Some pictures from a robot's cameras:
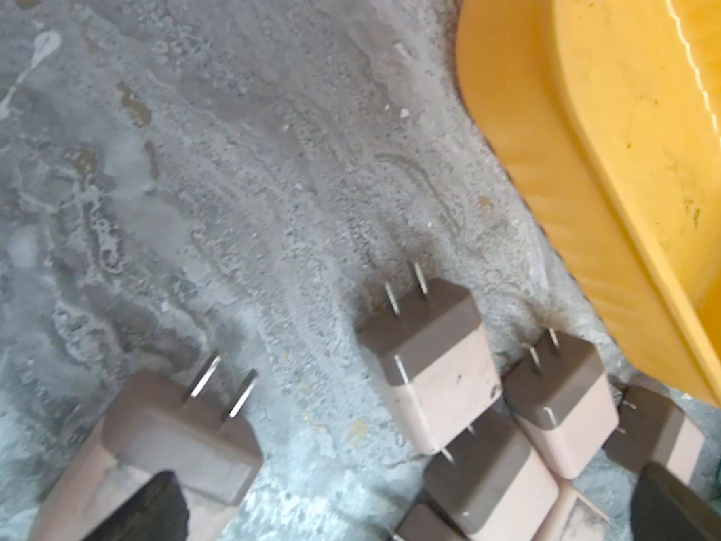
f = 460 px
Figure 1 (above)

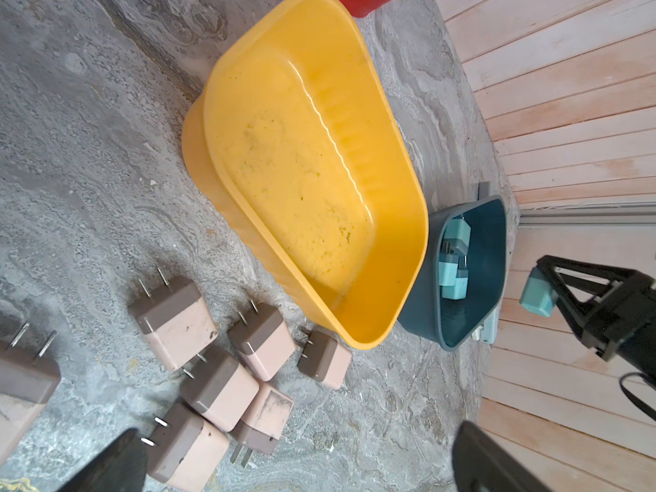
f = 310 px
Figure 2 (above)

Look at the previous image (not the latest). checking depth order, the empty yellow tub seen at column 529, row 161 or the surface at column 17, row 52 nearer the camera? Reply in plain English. Looking at the empty yellow tub seen at column 529, row 161 and the surface at column 17, row 52, what sits nearer the lens is the surface at column 17, row 52.
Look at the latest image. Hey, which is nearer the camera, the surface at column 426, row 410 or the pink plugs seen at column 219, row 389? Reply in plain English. Checking the surface at column 426, row 410 against the pink plugs seen at column 219, row 389, the one with less depth is the pink plugs seen at column 219, row 389.
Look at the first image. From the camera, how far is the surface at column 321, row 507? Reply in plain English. In camera coordinates, the surface at column 321, row 507 has a depth of 177 millimeters.
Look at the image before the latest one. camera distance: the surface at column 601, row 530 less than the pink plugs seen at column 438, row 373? No
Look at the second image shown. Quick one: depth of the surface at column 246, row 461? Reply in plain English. The scene depth at the surface at column 246, row 461 is 241 millimeters.
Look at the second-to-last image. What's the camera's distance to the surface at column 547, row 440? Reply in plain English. Judging by eye, the surface at column 547, row 440 is 189 millimeters from the camera.
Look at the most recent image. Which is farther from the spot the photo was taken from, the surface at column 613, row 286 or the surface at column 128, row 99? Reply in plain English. When the surface at column 613, row 286 and the surface at column 128, row 99 are compared by camera distance, the farther is the surface at column 613, row 286.
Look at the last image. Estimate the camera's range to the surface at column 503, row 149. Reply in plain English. From the lens, the surface at column 503, row 149 is about 680 millimeters away.
